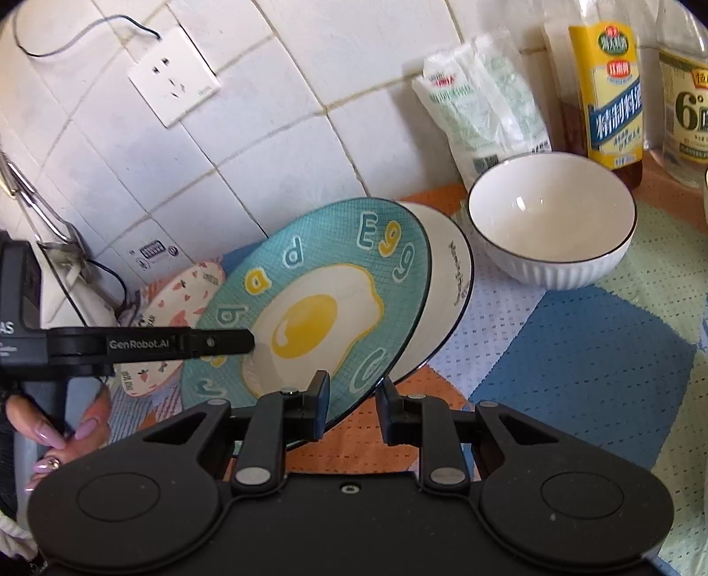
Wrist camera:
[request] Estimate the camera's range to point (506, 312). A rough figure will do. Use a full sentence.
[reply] From where the picture was taken, point (506, 312) is about 225 mm away.
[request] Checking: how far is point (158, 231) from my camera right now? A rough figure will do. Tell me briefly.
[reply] The distance between the lens and point (158, 231) is 408 mm.
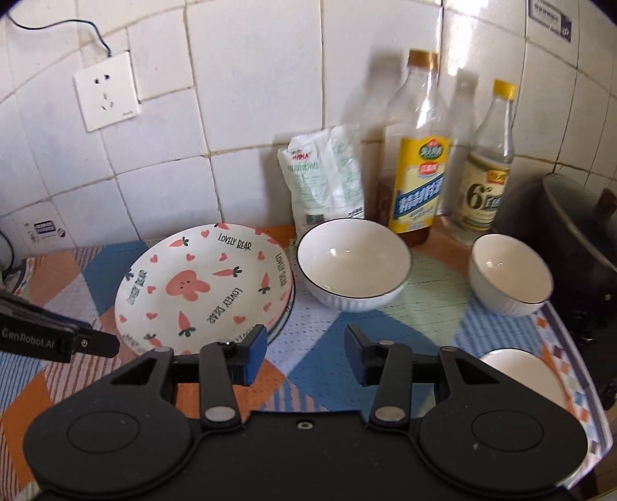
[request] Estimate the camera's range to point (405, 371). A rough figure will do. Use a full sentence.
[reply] From where the picture was taken, point (405, 371) is about 75 mm away.
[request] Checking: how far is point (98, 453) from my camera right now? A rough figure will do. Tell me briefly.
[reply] The distance between the lens and point (98, 453) is 35 mm.
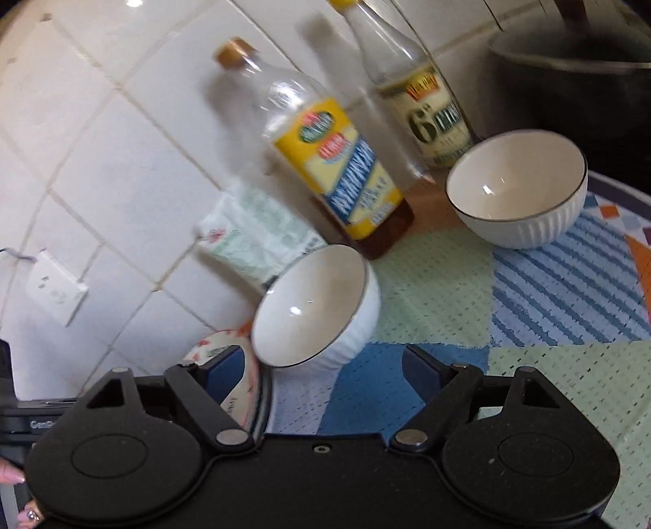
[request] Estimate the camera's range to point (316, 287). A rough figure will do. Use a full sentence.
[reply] From where the picture was taken, point (316, 287) is about 271 mm away.
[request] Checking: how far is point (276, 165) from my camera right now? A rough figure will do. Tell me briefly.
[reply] The distance between the lens and point (276, 165) is 301 mm.
